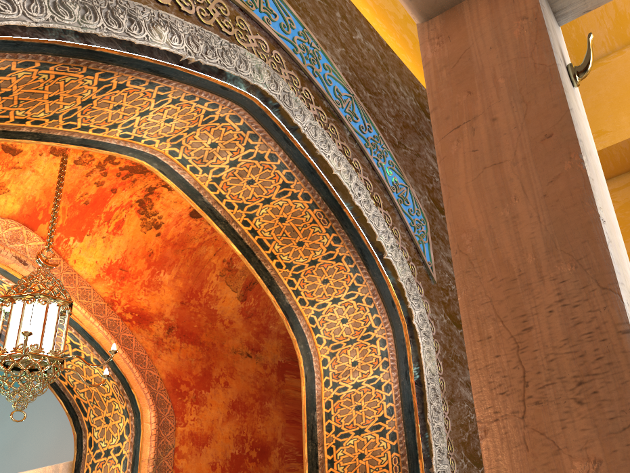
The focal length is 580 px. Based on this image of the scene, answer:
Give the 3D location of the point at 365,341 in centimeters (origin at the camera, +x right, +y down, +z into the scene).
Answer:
(44, 90, 495)

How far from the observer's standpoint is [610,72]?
663 cm

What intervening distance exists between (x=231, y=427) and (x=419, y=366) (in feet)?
11.1

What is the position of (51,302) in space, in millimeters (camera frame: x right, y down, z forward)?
(-1924, 514, 4900)

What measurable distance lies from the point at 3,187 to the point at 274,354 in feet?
12.4

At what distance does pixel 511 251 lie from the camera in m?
0.88

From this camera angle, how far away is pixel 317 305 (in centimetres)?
517

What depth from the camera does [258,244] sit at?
5.10 meters

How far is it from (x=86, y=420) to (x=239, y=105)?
4421 mm

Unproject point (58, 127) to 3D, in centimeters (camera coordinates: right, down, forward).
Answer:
(-152, -65, 403)

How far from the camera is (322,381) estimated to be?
16.8ft

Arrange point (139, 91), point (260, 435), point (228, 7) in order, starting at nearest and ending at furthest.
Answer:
point (139, 91) < point (228, 7) < point (260, 435)

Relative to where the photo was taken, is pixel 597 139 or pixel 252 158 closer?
pixel 252 158

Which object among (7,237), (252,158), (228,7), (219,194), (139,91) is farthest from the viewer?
(7,237)

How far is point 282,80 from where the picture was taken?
14.2 feet

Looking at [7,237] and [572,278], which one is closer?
[572,278]

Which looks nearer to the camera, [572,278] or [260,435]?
[572,278]

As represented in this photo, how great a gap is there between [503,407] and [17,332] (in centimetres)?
461

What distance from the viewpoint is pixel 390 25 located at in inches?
261

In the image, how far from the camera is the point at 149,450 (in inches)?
246

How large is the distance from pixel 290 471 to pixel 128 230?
3.66 metres

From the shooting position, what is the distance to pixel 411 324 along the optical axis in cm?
481

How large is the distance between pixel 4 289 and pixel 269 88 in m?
3.65
